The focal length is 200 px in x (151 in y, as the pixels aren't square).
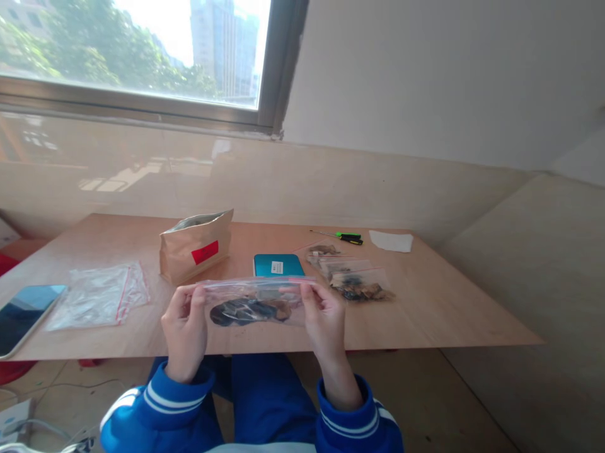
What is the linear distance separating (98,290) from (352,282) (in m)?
0.586

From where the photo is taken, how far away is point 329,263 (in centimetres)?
58.9

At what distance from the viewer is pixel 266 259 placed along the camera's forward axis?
54.6 centimetres

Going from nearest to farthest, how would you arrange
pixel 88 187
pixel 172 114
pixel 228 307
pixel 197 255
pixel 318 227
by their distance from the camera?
pixel 228 307 → pixel 197 255 → pixel 172 114 → pixel 318 227 → pixel 88 187

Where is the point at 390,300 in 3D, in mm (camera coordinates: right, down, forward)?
(221, 256, 562)

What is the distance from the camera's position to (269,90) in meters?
0.471

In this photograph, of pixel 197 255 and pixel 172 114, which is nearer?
pixel 197 255

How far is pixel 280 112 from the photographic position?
506mm

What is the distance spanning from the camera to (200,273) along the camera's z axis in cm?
48.5

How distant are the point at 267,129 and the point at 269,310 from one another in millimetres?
567

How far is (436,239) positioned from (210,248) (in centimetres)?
98.1

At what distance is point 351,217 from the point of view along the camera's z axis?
813mm

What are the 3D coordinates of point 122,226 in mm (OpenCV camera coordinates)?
(-593, -1, 577)

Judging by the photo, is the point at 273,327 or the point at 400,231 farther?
the point at 400,231

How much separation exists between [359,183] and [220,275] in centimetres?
57.4

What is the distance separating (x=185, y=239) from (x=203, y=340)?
22.3 cm

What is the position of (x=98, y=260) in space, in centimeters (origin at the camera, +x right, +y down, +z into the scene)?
(-53.6, 12.0, 45.0)

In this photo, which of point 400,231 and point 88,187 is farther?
point 88,187

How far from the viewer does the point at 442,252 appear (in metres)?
1.041

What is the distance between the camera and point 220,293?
0.892 ft

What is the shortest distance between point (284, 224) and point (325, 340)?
22.90 inches

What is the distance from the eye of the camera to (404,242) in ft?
2.697

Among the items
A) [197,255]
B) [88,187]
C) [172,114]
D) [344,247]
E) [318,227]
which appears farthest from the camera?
[88,187]
